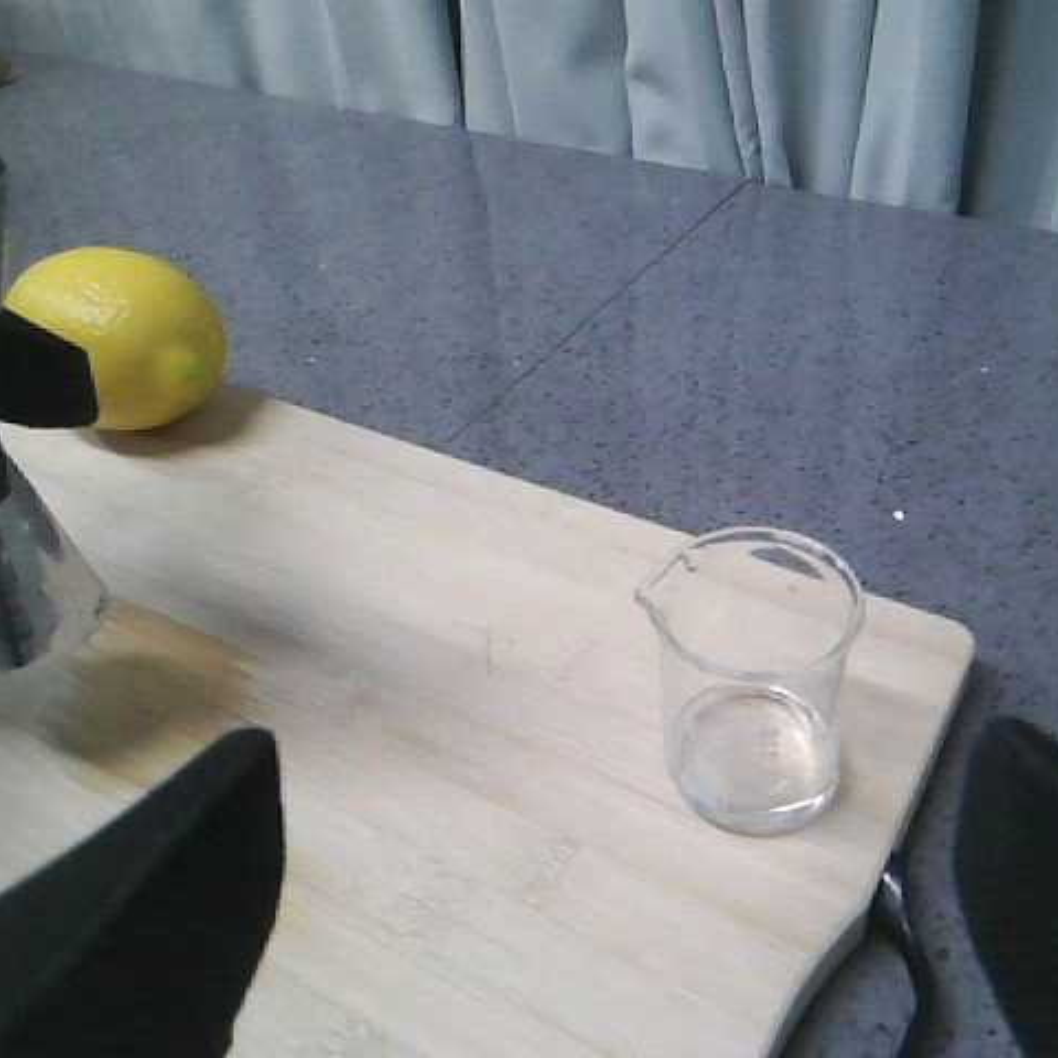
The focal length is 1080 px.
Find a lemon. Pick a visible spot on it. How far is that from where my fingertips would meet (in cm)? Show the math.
Where the fingertips would meet: at (642, 799), depth ≈ 11.7 cm
Lemon: at (150, 331), depth ≈ 37.5 cm
Forward = object depth − fingertip depth = 37.5 − 11.7 = 25.8 cm
Right of the fingertips ≈ -16.8 cm
Down from the fingertips ≈ -9.2 cm
Straight-line distance = √(forward² + right² + down²) = √(25.8² + (-16.8)² + (-9.2)²) = 32.1 cm
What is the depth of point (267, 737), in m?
0.107
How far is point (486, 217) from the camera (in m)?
0.604
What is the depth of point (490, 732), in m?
0.294
